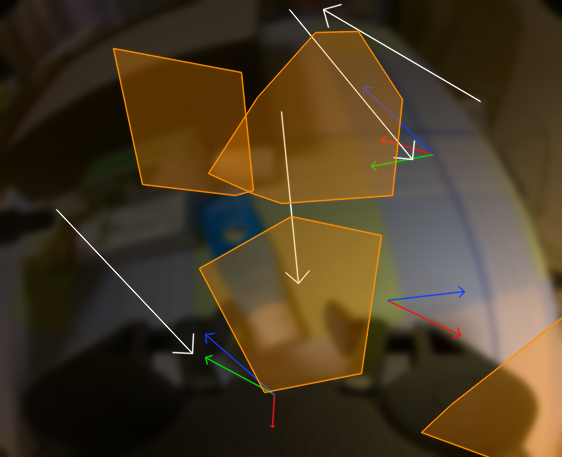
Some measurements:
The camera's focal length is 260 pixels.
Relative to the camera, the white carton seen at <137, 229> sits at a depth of 18.3 cm.
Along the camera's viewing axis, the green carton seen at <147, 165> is 17.1 cm out.
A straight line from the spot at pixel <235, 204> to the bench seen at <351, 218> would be 9.2 cm long.
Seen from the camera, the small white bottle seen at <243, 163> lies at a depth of 20.3 cm.
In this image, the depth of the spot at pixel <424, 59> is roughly 44.3 cm.
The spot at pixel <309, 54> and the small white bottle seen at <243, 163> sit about 24.3 cm from each other.
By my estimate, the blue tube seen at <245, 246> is 18.0 cm from the camera.
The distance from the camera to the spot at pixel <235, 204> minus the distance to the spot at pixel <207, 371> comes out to 14.1 cm.
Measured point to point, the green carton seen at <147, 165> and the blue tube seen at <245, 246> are 9.6 cm apart.
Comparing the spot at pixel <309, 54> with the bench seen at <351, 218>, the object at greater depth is the spot at pixel <309, 54>.
